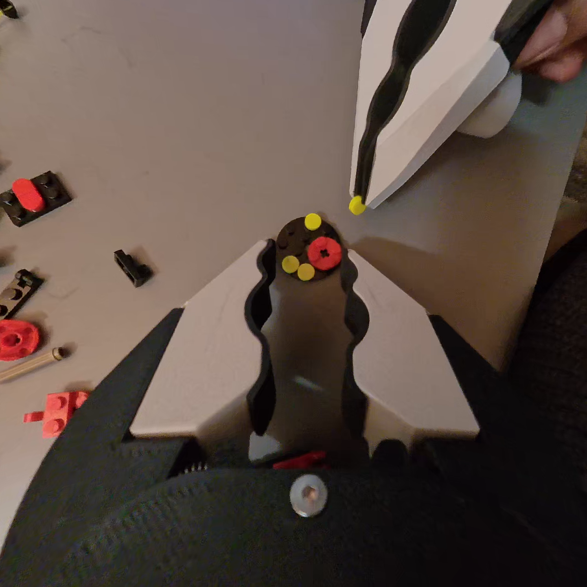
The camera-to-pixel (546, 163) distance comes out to 172 mm.
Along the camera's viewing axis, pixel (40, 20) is 165 mm out.
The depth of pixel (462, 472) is 56 mm.
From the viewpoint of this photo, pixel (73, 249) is 148 mm away.
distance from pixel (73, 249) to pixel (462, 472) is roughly 166 mm
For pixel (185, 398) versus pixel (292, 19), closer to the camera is pixel (185, 398).
